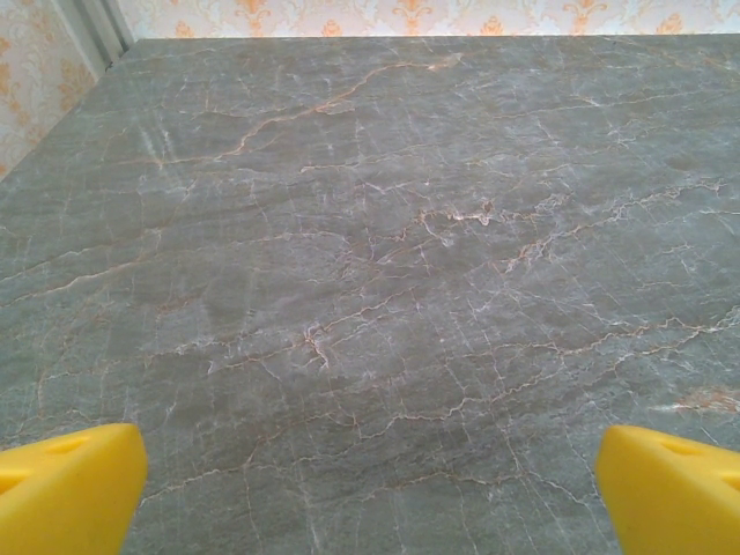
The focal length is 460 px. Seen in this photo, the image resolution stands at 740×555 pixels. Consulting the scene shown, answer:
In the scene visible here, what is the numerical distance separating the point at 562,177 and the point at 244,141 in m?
0.196

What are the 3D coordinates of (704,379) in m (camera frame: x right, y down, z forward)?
(0.131, 0.039, 0.174)

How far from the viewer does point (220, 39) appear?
1.303 ft

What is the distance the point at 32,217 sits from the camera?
26.1cm

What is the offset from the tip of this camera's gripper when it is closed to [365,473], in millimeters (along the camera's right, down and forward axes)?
(-1, 34, 67)

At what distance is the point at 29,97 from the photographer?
1.209ft

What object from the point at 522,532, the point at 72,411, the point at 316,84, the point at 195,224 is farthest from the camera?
the point at 316,84

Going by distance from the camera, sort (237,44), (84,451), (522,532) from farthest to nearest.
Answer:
1. (237,44)
2. (522,532)
3. (84,451)

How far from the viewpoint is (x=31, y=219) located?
10.26 inches

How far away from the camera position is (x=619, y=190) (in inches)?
9.59

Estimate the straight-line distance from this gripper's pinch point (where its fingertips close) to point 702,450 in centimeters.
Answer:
5.9

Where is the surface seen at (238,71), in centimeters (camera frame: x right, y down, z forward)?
(-10.0, -16.5, 35.9)

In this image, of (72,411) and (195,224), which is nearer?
(72,411)

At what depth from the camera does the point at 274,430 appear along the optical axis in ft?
0.566

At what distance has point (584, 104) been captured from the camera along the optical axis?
29.7 centimetres

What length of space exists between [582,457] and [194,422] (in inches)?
5.68

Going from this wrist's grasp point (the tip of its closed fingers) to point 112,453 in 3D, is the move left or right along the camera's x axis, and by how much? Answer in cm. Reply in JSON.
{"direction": "left", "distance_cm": 4.8}

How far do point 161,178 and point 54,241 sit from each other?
0.068m

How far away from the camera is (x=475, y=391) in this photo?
17.7 cm

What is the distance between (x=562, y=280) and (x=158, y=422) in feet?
0.600

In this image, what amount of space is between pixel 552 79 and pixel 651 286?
0.612ft

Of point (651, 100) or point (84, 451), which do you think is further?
point (651, 100)

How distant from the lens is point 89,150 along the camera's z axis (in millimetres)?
301

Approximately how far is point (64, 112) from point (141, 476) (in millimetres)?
424

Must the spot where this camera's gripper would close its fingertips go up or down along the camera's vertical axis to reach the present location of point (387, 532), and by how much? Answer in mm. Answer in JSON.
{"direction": "down", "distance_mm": 49}

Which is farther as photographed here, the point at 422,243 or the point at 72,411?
the point at 422,243

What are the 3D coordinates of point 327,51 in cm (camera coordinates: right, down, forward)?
(-3.0, -18.5, 36.9)
